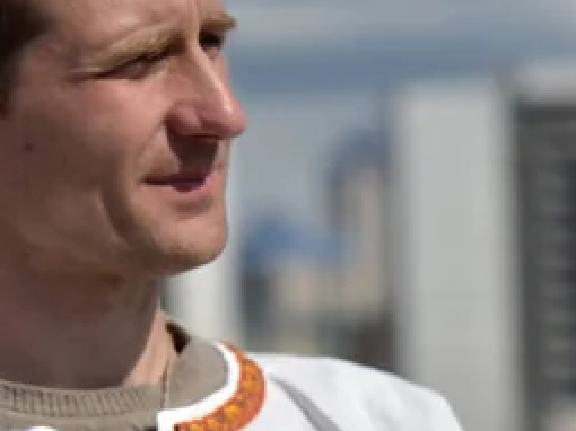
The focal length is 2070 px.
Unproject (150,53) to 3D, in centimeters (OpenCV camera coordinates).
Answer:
(-15, -18, 226)

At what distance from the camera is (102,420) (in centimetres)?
233

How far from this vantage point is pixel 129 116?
88.3 inches

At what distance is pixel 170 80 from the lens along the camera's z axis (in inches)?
89.5

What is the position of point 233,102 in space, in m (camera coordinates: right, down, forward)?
(-0.06, -0.13, 2.30)

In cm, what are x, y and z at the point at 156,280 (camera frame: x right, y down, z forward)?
(-15, 7, 233)

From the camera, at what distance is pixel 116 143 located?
2.24 m

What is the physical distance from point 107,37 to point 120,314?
1.03 ft

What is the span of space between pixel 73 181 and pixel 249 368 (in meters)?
0.36

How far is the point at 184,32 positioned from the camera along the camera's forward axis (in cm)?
228

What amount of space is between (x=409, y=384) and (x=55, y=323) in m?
0.45

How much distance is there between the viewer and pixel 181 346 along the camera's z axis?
97.5 inches

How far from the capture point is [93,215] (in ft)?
7.37

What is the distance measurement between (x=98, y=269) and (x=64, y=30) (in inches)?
10.3

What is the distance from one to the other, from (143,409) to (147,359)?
6cm

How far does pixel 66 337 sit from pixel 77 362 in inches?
1.2

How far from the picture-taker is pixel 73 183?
2.25 m

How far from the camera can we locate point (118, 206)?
223 centimetres
